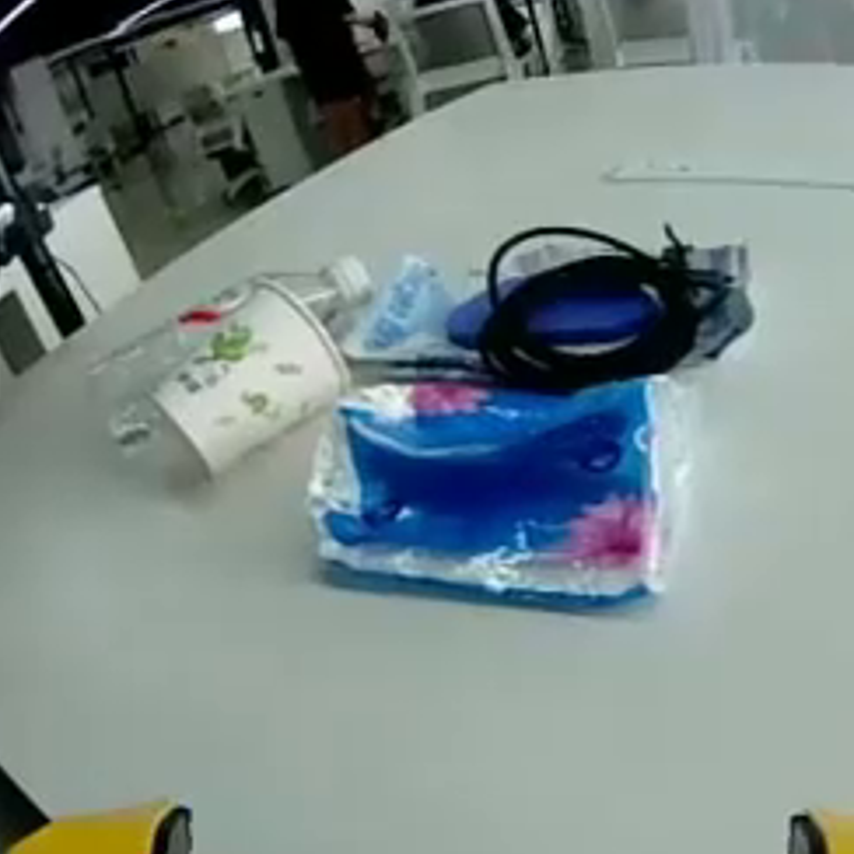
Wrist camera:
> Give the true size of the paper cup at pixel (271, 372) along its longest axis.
around 87 millimetres
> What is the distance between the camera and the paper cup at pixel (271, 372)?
around 337 millimetres
